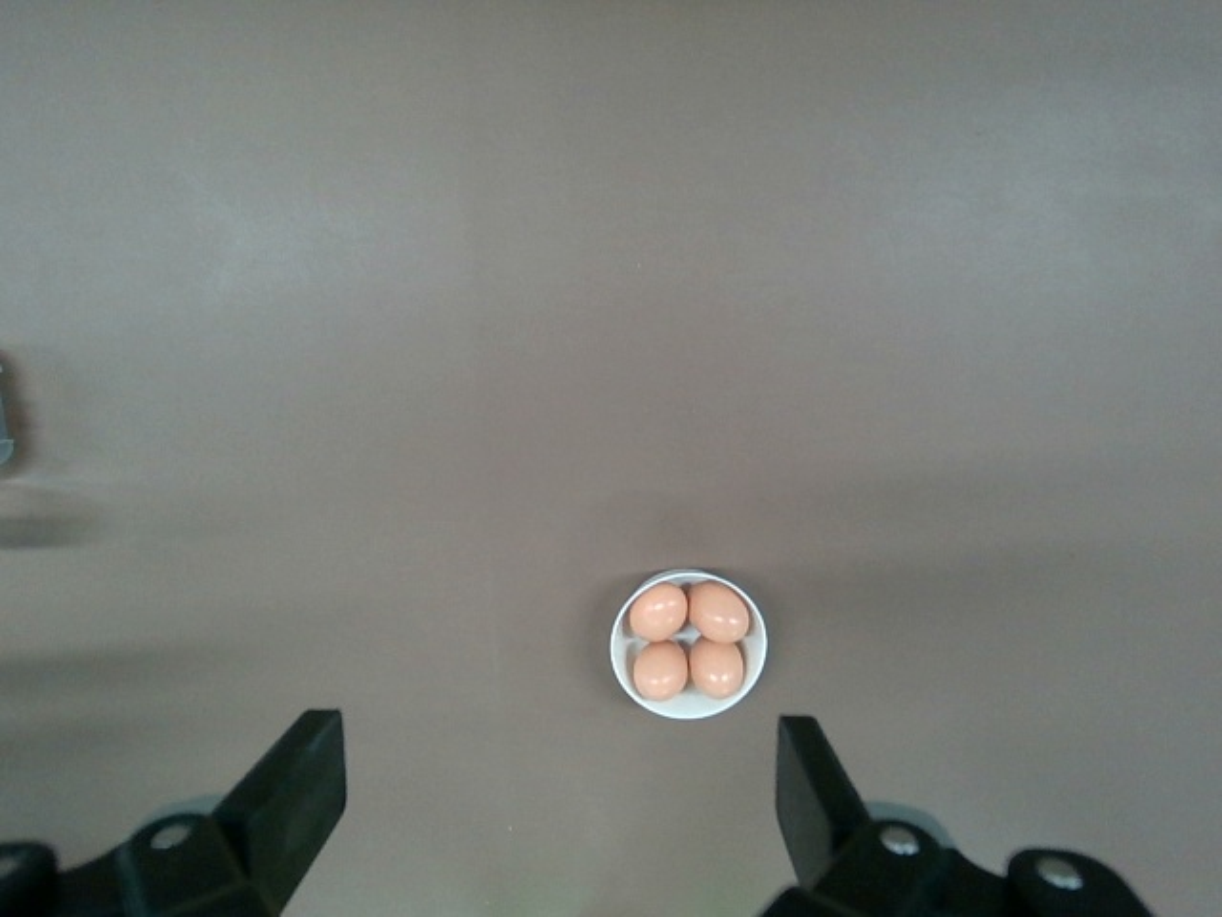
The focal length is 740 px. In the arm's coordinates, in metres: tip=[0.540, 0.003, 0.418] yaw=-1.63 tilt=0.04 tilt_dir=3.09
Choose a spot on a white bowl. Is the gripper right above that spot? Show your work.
White bowl: at (690, 707)
Where the gripper would land: (596, 455)
Gap right in the image ≈ 0.069 m
Gap up in the image ≈ -0.190 m
Image right, in the arm's axes = (cos(yaw), sin(yaw)) = (cos(-1.63), sin(-1.63)) = (-0.059, -0.998)
Image up, in the arm's axes = (-sin(yaw), cos(yaw)) = (0.998, -0.059)
Move = gap right × image right + gap up × image up = 0.069 × (-0.059, -0.998) + (-0.190) × (0.998, -0.059) = (-0.194, -0.058) m
New position = tip + move = (0.540, 0.003) + (-0.194, -0.058) = (0.346, -0.055) m
Length of the move = √((-0.194)² + (-0.058)²) = 0.202 m
Lined up (within 0.02 m)? 0.202 ≥ 0.02, so no
